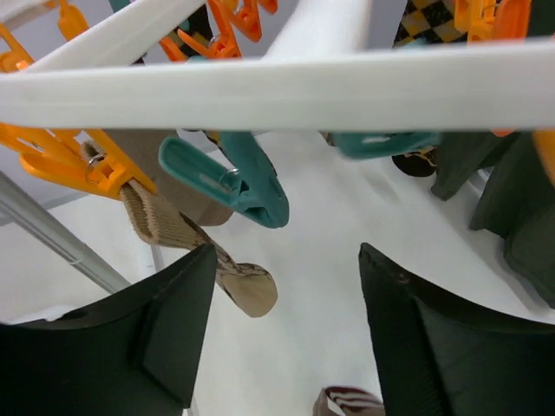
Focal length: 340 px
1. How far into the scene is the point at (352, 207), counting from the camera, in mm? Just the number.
626
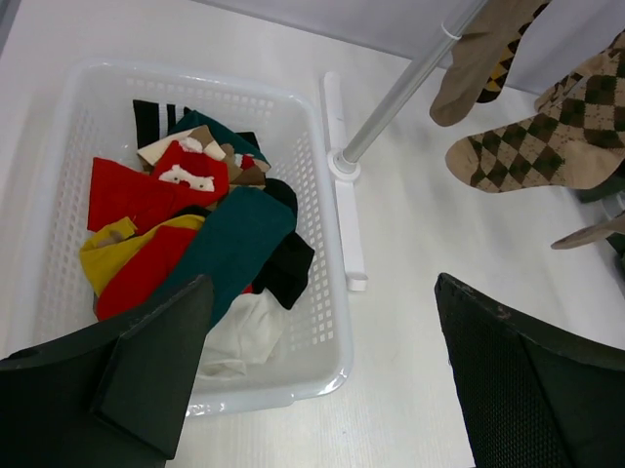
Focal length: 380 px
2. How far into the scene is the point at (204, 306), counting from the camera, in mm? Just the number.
141
